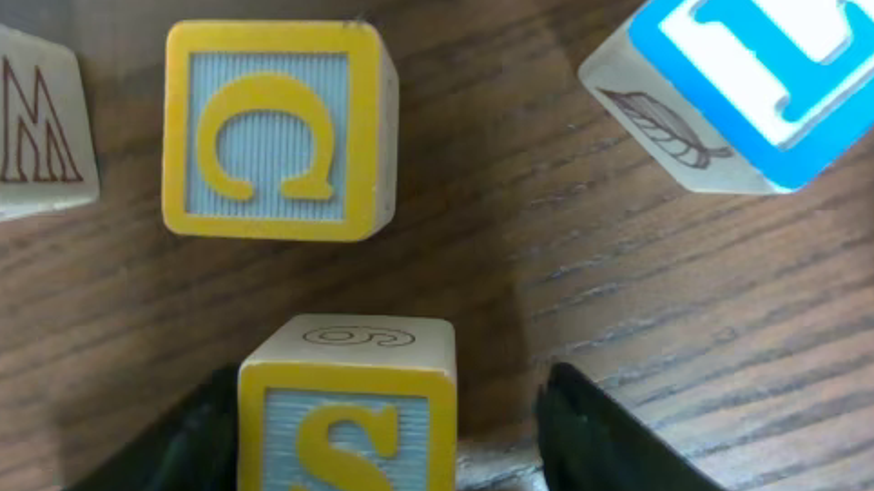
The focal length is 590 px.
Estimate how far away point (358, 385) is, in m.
0.078
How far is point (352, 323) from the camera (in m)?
0.103
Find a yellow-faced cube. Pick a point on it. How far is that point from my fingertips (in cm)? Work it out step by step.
Where the fingertips would meet: at (384, 397), depth ~ 9.5 cm
Yellow-faced cube: at (280, 86), depth ~ 7.9 cm
Forward = object depth - fingertip depth = 7.9 - 9.5 = -1.6 cm
Right of the fingertips ~ -1.4 cm
Down from the fingertips ~ -4.8 cm
Straight-line distance = sqrt(forward**2 + right**2 + down**2) = sqrt((-1.6)**2 + (-1.4)**2 + (-4.8)**2) = 5.2 cm
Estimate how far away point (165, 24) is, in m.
0.112
